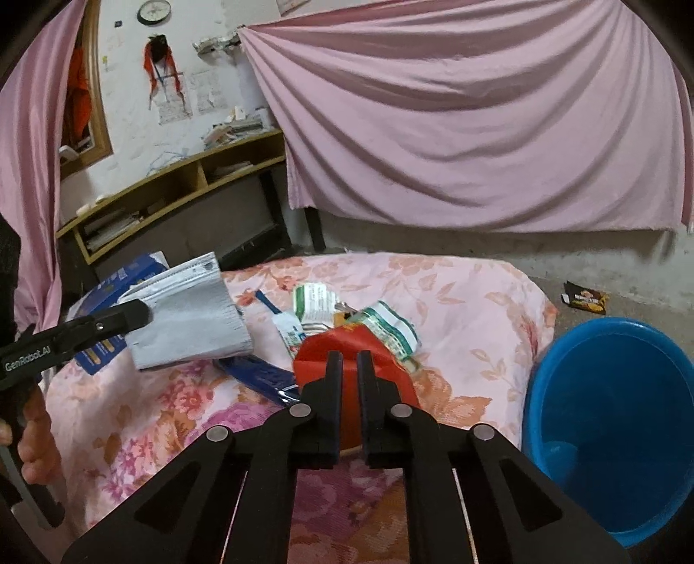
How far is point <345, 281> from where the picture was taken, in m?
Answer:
0.304 m.
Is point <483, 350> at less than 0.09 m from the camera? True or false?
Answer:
False.
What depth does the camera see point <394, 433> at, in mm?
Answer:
74 mm.
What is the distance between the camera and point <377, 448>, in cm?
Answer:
6.8 cm.
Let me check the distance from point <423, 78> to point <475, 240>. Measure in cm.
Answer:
68.1 cm.
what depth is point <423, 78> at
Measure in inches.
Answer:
26.8 in.
